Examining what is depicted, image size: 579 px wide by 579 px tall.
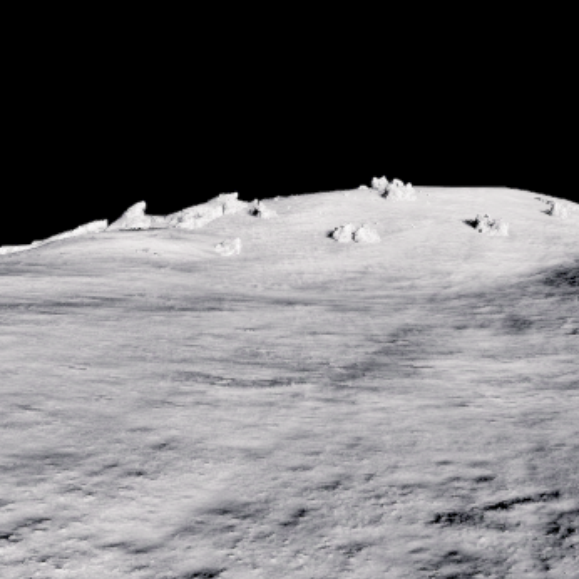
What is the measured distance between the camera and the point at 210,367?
19076mm

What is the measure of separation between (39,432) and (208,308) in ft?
68.0

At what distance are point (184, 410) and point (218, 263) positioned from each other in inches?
2090

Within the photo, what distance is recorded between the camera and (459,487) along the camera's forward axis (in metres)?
10.6

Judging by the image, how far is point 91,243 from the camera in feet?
225

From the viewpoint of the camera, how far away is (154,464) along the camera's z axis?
11.1 metres

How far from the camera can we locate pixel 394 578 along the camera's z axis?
24.6ft

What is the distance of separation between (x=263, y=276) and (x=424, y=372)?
4172 centimetres

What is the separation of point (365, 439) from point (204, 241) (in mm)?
67812

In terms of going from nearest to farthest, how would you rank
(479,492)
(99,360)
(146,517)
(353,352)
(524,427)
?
(146,517) < (479,492) < (524,427) < (99,360) < (353,352)

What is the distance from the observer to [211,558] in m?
7.97

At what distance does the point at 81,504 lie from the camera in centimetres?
932

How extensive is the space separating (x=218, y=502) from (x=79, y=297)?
26.2 metres

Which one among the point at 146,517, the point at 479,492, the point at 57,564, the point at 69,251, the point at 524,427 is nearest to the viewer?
the point at 57,564

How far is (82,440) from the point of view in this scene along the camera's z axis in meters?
12.0

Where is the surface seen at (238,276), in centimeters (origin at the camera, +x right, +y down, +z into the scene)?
(-544, -110, 5882)

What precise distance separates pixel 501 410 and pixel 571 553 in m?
7.91

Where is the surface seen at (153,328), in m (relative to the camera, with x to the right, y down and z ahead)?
(-6.19, 1.90, 24.69)

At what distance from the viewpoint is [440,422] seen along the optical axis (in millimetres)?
14627

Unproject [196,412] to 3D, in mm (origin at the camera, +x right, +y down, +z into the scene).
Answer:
(-2504, 3385, 14380)

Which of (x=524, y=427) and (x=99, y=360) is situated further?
(x=99, y=360)

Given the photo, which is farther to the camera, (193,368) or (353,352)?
(353,352)
